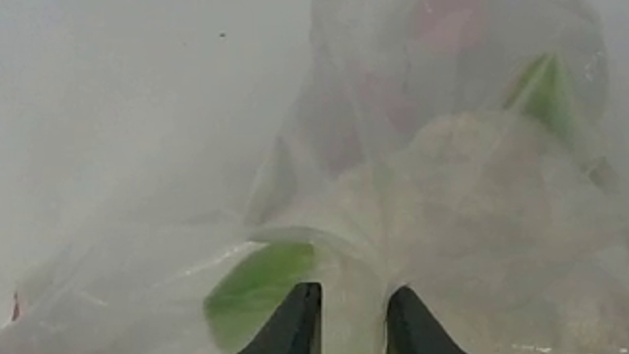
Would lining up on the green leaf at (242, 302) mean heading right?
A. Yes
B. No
B

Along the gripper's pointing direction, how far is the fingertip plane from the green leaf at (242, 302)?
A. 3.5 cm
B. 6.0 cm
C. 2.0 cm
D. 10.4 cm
D

